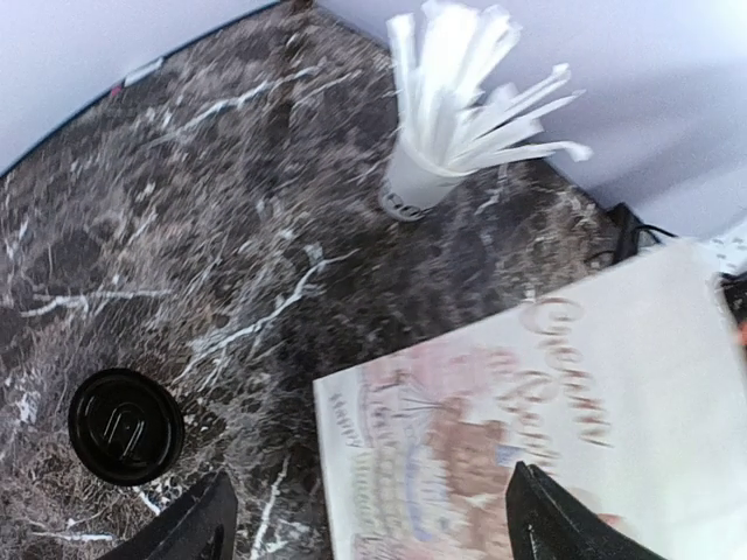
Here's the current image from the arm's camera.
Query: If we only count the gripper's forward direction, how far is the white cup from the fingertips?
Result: 335 mm
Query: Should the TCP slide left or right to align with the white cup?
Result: right
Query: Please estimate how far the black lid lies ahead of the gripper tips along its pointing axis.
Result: 127 mm
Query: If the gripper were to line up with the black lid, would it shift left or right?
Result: left
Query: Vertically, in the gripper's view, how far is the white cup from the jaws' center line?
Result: 18 mm up
